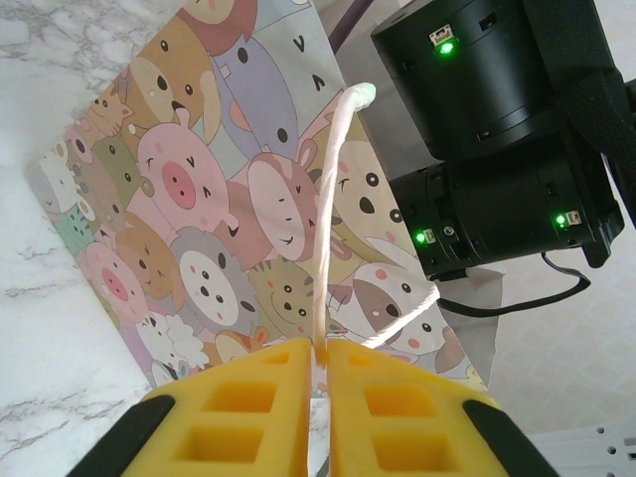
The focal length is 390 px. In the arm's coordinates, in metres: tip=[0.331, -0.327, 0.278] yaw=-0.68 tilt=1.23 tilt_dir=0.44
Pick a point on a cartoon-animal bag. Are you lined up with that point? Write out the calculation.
Cartoon-animal bag: at (177, 191)
Going straight down, the gripper lands: left of the picture
Offset right in the picture ≈ 0.000 m
Offset up in the picture ≈ 0.090 m
Picture right, in the arm's axes = (cos(yaw), sin(yaw)) = (cos(-0.68), sin(-0.68)) = (0.778, -0.629)
Picture up, in the arm's axes = (-sin(yaw), cos(yaw)) = (0.629, 0.778)
Move = offset right × picture right + offset up × picture up = 0.000 × (0.778, -0.629) + 0.090 × (0.629, 0.778) = (0.057, 0.070) m
New position = tip + move = (0.331, -0.327) + (0.057, 0.070) = (0.388, -0.257) m
Length of the move = √(0.057² + 0.070²) = 0.090 m
Lined up (within 0.02 m)? 0.090 ≥ 0.02, so no
